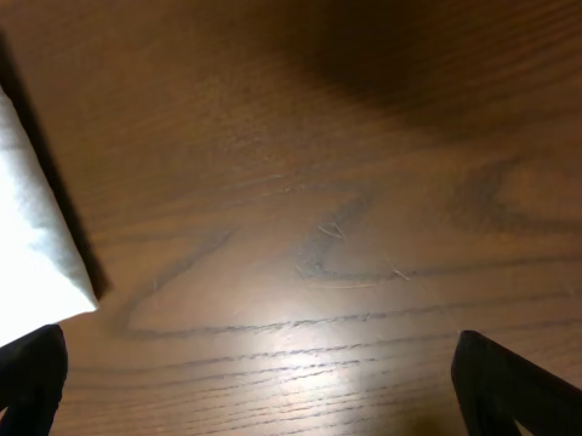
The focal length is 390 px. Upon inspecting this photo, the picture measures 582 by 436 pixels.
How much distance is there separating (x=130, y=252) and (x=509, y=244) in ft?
0.74

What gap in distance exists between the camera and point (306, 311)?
239 mm

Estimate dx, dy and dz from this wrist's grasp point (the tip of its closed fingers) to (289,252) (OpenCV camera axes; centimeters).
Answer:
(0.6, -1.4, 14.2)

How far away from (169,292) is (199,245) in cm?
3.9

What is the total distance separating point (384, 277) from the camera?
23.0cm

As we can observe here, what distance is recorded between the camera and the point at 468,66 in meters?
0.21

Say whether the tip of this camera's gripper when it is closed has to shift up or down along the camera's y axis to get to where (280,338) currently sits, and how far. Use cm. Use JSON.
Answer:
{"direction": "down", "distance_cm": 4.0}

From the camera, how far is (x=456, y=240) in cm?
22.2

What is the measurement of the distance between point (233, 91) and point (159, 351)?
17.5 cm

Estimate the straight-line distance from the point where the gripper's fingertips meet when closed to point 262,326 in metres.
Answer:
0.15

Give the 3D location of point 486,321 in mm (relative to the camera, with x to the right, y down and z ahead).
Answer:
(107, 57, 225)

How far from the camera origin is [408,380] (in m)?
0.23

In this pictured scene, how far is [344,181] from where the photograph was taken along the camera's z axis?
22.7 cm

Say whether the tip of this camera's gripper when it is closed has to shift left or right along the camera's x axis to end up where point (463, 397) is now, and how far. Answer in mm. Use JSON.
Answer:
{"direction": "right", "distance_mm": 48}

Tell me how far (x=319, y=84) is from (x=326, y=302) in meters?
0.13

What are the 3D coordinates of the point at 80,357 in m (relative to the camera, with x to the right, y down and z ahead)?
(-0.149, 0.099, 0.266)

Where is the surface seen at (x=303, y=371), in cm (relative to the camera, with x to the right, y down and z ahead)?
(0.7, 9.4, 24.3)

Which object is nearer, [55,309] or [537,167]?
[537,167]

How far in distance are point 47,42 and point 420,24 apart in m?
0.23

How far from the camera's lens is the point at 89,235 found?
0.25 meters

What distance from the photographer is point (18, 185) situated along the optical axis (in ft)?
0.77

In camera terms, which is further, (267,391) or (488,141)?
(267,391)

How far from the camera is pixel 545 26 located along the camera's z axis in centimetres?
20.5

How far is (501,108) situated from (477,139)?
0.063 ft

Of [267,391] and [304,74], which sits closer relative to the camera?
[304,74]
